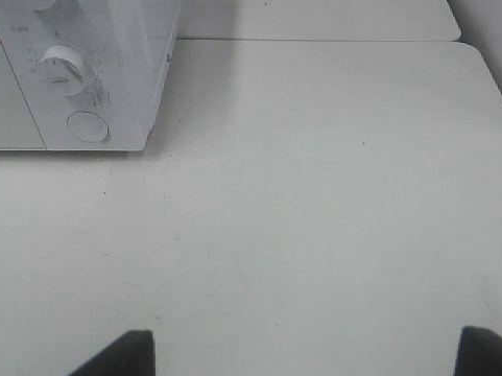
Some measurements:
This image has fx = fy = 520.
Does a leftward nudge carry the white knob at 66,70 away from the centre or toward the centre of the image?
Away from the centre
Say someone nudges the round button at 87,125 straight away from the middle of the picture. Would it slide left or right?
Left
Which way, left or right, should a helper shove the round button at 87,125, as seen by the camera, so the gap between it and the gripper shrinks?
Right
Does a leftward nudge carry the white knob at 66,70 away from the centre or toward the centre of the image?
Away from the centre
